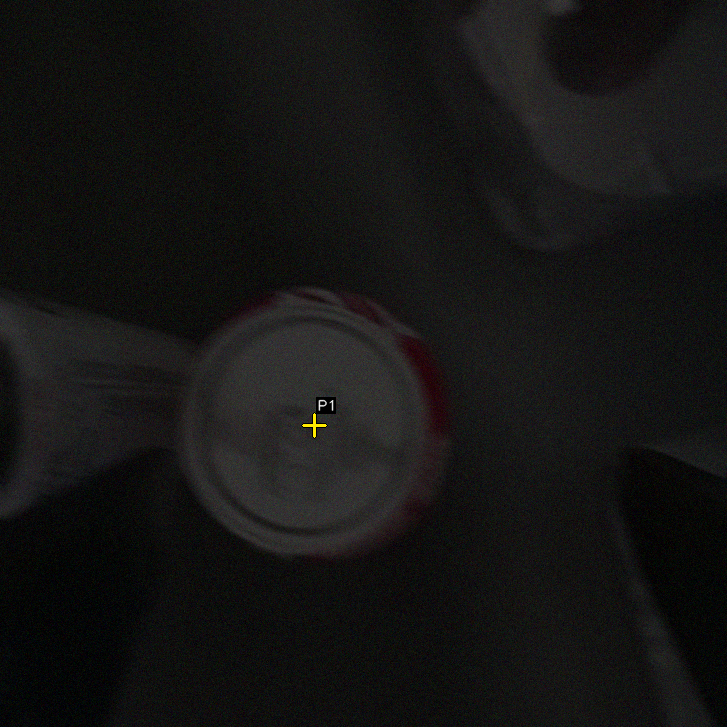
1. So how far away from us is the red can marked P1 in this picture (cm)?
13.6 cm.
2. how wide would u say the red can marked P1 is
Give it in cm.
5.7 cm.
